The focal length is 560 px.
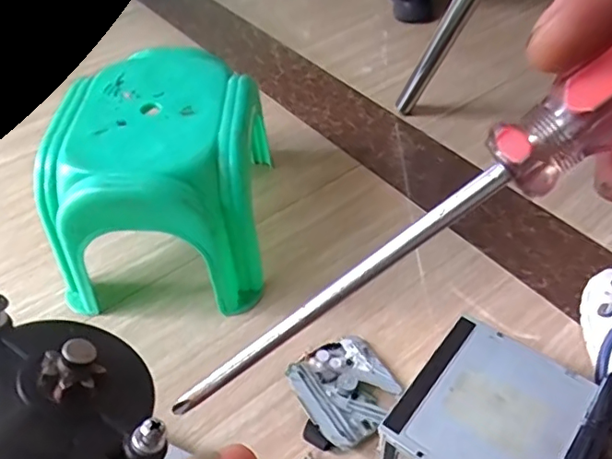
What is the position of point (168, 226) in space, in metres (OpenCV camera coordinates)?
(-0.159, -0.004, 0.642)

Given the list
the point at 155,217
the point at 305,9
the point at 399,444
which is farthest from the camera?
the point at 305,9

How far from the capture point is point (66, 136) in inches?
26.53

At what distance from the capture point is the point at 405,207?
88.7 centimetres

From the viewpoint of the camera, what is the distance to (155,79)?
29.33 inches

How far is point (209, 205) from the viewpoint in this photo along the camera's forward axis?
25.69 inches

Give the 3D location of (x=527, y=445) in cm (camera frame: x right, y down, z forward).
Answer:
(21.2, 20.7, 53.3)

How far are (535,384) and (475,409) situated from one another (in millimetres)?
72

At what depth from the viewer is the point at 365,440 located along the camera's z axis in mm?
636

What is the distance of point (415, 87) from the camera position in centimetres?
92.0

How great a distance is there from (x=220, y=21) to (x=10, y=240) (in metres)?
0.637

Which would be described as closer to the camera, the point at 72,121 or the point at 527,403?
the point at 527,403

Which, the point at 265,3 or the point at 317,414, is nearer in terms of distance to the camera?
the point at 317,414

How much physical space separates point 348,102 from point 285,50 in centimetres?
20.9

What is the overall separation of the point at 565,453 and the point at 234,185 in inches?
17.60

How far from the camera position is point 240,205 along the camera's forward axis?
0.688 metres

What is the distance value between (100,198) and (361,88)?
1.921 feet

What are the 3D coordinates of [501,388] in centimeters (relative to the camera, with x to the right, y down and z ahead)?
(20.0, 16.2, 56.8)

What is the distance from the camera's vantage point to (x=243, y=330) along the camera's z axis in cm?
75.2

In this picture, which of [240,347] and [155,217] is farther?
[240,347]

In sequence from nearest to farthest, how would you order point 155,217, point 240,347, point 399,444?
point 399,444 < point 155,217 < point 240,347

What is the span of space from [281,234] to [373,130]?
0.839ft

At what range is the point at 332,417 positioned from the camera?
641 mm
